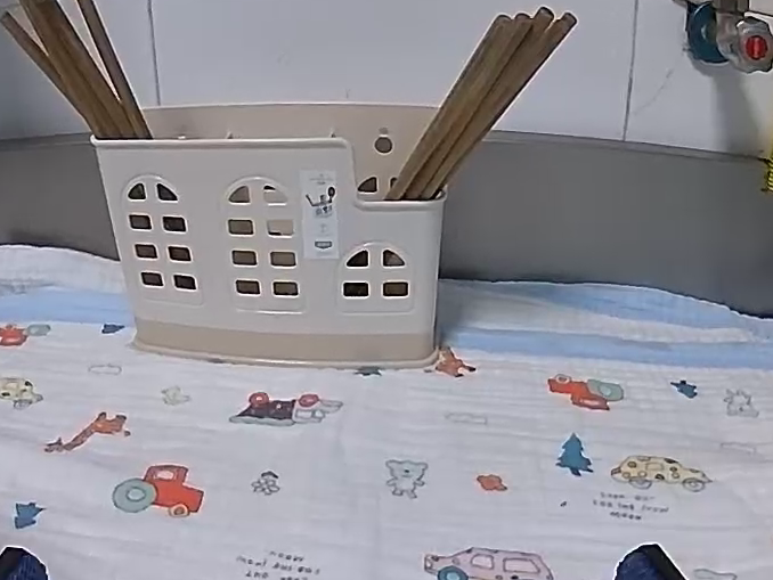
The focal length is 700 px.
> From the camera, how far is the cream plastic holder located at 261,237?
37.8 centimeters
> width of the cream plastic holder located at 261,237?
18.8 centimeters
